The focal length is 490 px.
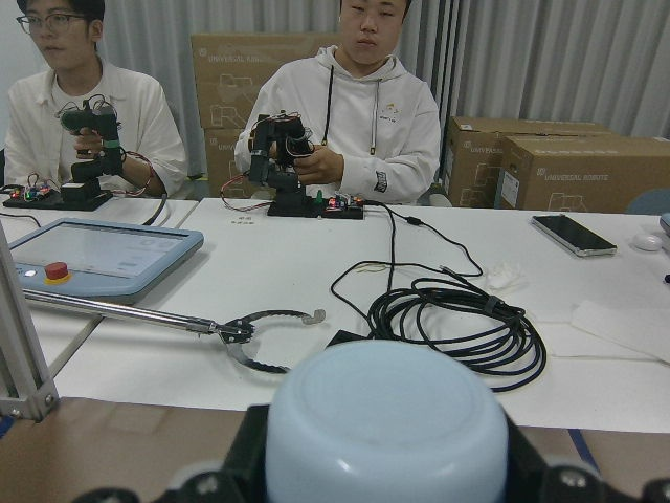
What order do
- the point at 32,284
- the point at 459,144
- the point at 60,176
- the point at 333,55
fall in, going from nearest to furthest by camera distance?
the point at 32,284 → the point at 60,176 → the point at 333,55 → the point at 459,144

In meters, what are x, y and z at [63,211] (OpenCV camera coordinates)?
(-0.559, -0.082, 0.993)

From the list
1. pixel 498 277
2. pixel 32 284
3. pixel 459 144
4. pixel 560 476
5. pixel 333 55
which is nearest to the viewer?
pixel 560 476

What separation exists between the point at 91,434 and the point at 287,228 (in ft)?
1.924

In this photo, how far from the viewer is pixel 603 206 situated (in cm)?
248.5

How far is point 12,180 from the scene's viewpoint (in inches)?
48.30

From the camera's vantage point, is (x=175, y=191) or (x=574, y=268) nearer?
(x=574, y=268)

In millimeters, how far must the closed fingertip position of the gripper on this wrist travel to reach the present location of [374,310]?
523

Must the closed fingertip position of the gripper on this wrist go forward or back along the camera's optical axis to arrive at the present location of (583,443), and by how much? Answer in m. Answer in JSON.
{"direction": "forward", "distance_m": 0.243}

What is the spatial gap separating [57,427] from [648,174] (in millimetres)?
2750

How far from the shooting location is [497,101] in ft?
10.107

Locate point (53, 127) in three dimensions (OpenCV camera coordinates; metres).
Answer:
(-0.711, -0.312, 1.218)

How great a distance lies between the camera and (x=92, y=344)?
24.49 inches

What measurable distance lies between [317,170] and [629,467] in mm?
897

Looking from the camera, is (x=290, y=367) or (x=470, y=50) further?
(x=470, y=50)

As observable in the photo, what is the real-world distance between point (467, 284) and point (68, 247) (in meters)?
0.638

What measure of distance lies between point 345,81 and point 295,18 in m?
1.821

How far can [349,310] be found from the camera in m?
0.704

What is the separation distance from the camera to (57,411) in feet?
1.363

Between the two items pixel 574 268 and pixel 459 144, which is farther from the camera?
pixel 459 144

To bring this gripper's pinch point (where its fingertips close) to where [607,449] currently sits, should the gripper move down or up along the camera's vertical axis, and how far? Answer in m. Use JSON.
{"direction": "down", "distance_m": 0.105}

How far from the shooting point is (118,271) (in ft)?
2.368

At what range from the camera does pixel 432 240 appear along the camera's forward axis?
2.995ft

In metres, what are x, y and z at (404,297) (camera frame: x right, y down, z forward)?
(0.100, 0.067, 0.720)

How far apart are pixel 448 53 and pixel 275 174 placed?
7.714 feet

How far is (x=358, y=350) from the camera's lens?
138mm

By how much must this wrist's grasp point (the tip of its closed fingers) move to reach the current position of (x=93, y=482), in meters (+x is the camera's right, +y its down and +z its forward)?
(-0.193, 0.115, 0.201)
